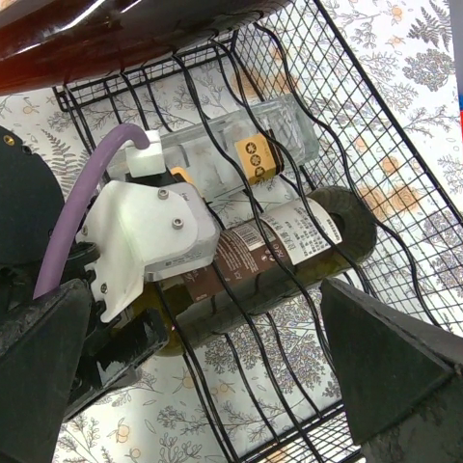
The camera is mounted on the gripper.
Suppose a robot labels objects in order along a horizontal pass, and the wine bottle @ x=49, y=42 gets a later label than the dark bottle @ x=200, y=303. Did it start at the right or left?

Right.

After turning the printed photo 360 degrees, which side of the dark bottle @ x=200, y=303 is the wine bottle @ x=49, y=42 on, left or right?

Left.

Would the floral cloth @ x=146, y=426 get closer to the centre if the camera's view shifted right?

No.

